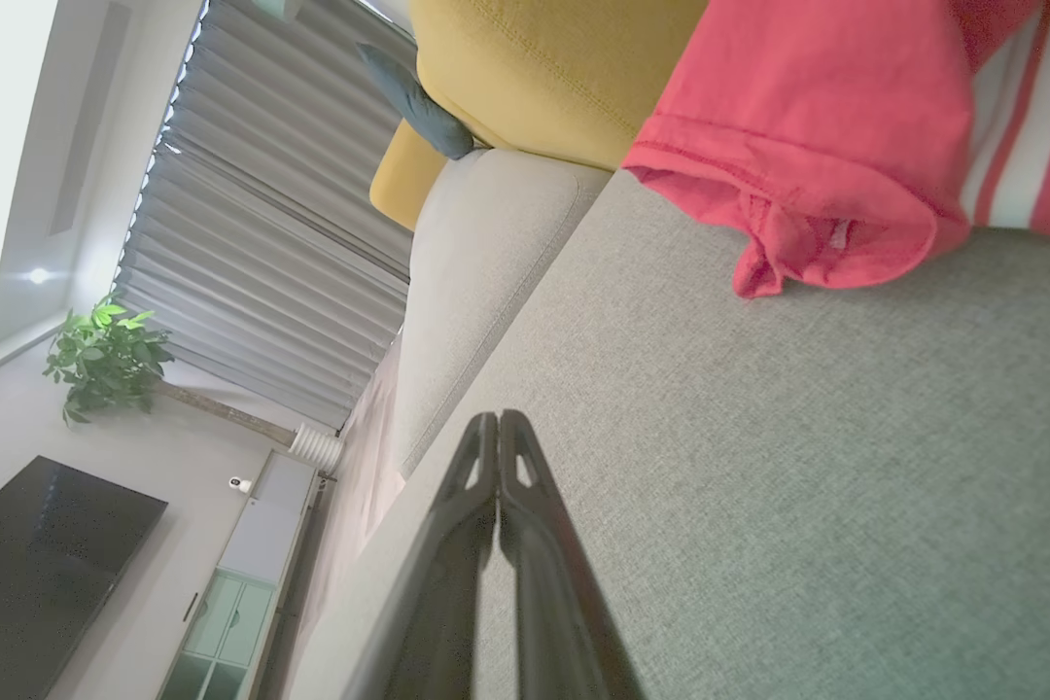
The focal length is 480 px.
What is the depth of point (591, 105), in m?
0.52
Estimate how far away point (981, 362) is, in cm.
12.6
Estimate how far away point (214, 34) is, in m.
3.00
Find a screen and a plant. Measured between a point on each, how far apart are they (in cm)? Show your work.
Screen: at (7, 574), depth: about 204.3 cm
Plant: at (98, 355), depth: about 293.8 cm
Gap across the image: about 108.2 cm
Depth gap = 293.8 - 204.3 = 89.5 cm
Total distance = sqrt(gap across the image^2 + depth gap^2) = sqrt(108.2^2 + 89.5^2) = 140.4 cm
